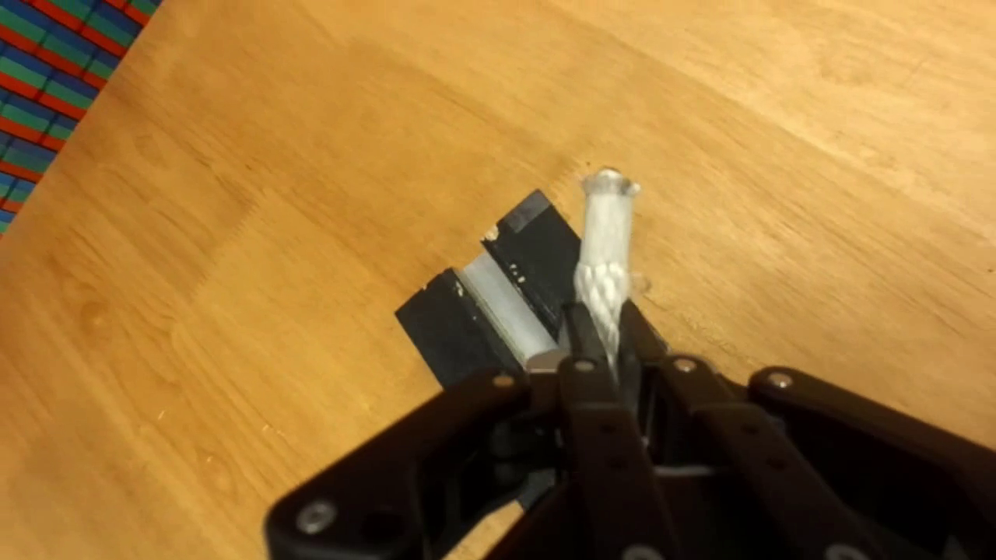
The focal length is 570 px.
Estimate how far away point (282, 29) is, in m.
0.31
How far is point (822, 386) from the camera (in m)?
0.12
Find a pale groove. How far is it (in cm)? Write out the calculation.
Pixel: (509, 308)
Edges: (490, 321), (523, 298)
Size in pixels = √((523 - 490)² + (321 - 298)²) = 40 px
Actual size ≈ 1.4 cm
Depth = focal length · actual size / size in pixels = 570 · 1.4 / 40 = 19.9 cm
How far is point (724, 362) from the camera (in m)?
0.22
